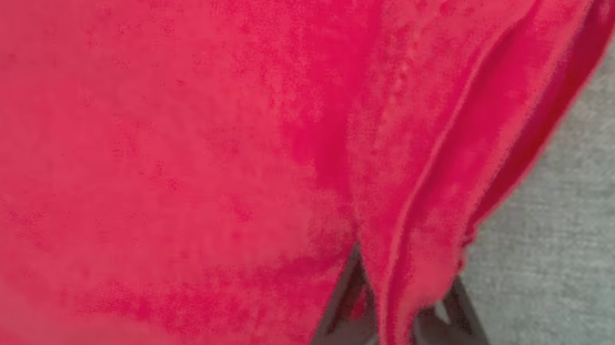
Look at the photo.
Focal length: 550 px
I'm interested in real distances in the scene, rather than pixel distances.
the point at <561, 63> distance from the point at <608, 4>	1.1 cm
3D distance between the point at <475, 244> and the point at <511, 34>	3.8 cm
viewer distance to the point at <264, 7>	10.1 cm
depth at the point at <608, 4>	7.9 cm
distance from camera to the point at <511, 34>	7.9 cm
